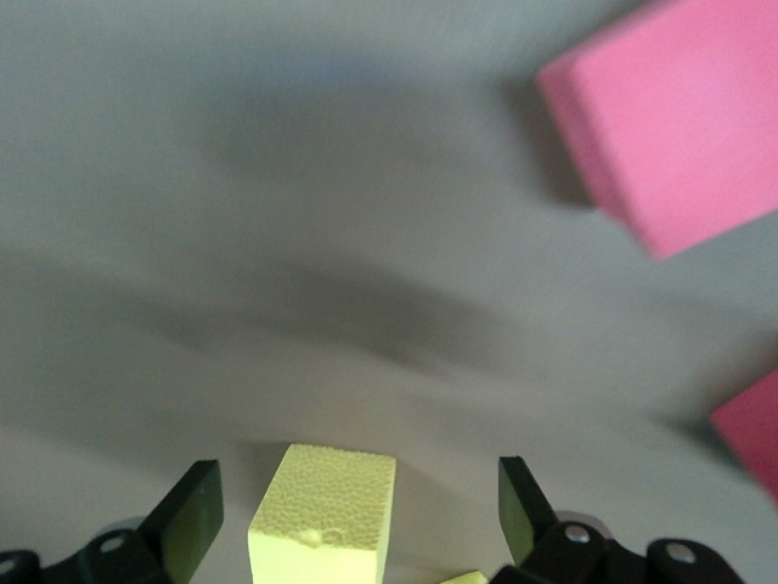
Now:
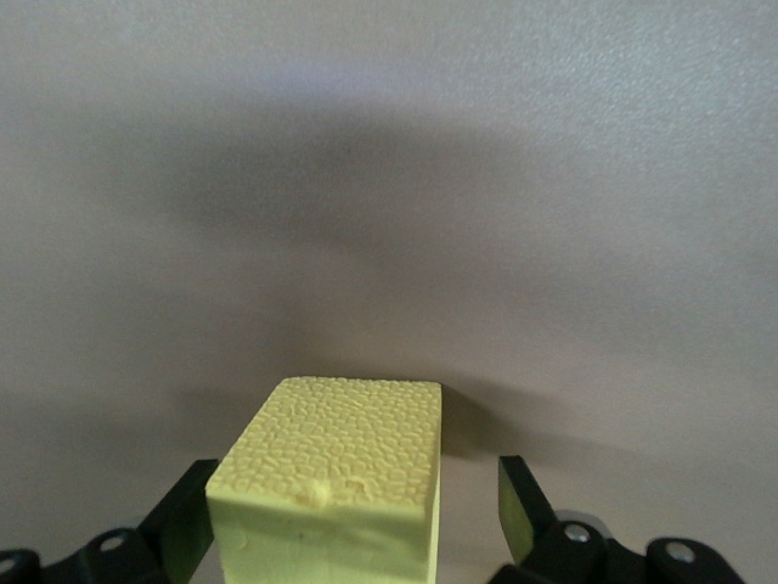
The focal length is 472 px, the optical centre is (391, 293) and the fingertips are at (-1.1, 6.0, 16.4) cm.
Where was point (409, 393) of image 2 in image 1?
[373, 465]
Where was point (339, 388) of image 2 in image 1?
[328, 457]
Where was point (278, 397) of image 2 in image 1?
[288, 462]
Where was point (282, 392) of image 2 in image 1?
[290, 457]
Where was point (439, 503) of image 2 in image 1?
[387, 542]
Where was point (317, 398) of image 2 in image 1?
[314, 465]
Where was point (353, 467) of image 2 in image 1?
[336, 521]
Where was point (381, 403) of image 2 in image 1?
[354, 472]
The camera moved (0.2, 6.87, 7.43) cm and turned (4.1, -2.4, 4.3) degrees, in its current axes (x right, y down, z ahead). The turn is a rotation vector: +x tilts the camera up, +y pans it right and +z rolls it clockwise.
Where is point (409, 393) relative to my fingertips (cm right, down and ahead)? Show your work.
Same point in image 1: (373, 465)
Lens distortion: small
With the camera's turn undone = (373, 465) rotated by (-4.1, 2.4, -4.3) degrees = (407, 504)
Shift in y = 504 - 393 = 111 px
Pixels from centre = 504 - 293 = 211 px
Depth = (focal length * move down - pixels from centre * move ahead) / shift = (472 * 6.87 - 211 * 7.43) / 111 = (3242.64 - 1567.73) / 111 = 1674.91 / 111 = 15.1 cm
Right of the camera = (x - centre x) * depth / focal length = (409 - 391) * 15.1 / 472 = 0.6 cm
Down from the camera = (y - centre y) * depth / focal length = (393 - 293) * 15.1 / 472 = 3.2 cm
Offset = (right, down, depth) - fingertips = (0.6, 3.2, 15.1) - (-1.1, 6.0, 16.4) = (1.7, -2.8, -1.3) cm
Between the fingers? no
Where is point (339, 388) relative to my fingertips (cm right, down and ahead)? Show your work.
Same point in image 1: (328, 457)
Lens distortion: small
With the camera's turn undone = (328, 457) rotated by (-4.1, 2.4, -4.3) degrees = (361, 499)
Shift in y = 499 - 388 = 111 px
Pixels from centre = 499 - 293 = 206 px
Depth = (focal length * move down - pixels from centre * move ahead) / shift = (472 * 6.87 - 206 * 7.43) / 111 = (3242.64 - 1530.58) / 111 = 1712.06 / 111 = 15.4 cm
Right of the camera = (x - centre x) * depth / focal length = (339 - 391) * 15.4 / 472 = -1.7 cm
Down from the camera = (y - centre y) * depth / focal length = (388 - 293) * 15.4 / 472 = 3.1 cm
Offset = (right, down, depth) - fingertips = (-1.7, 3.1, 15.4) - (-1.1, 6.0, 16.4) = (-0.6, -2.9, -1.0) cm
Between the fingers? no
